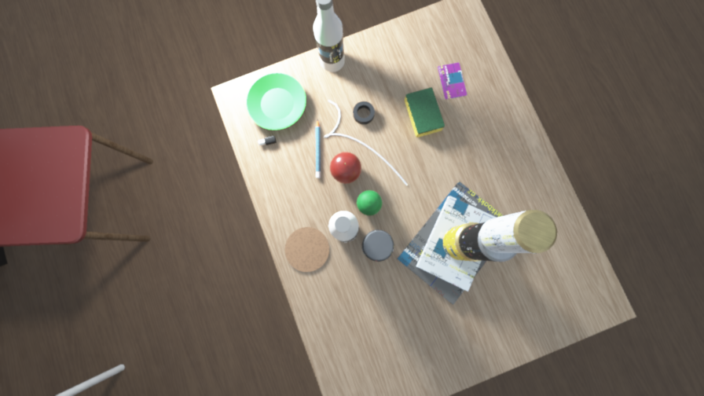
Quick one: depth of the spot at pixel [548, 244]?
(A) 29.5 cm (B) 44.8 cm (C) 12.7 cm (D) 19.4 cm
(B) 44.8 cm
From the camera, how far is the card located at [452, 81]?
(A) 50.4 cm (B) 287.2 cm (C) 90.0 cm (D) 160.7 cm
(C) 90.0 cm
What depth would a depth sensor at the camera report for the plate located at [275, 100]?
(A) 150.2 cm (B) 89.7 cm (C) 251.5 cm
(B) 89.7 cm
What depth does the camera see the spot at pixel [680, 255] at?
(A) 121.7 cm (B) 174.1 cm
(B) 174.1 cm
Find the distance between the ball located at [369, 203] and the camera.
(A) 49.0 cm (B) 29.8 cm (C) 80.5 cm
(C) 80.5 cm
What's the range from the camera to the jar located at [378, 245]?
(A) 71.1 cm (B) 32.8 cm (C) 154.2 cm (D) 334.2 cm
(A) 71.1 cm
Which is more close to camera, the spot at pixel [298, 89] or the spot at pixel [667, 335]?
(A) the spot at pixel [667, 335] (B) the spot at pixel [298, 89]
(B) the spot at pixel [298, 89]
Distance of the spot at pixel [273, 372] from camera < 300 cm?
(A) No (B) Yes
(B) Yes
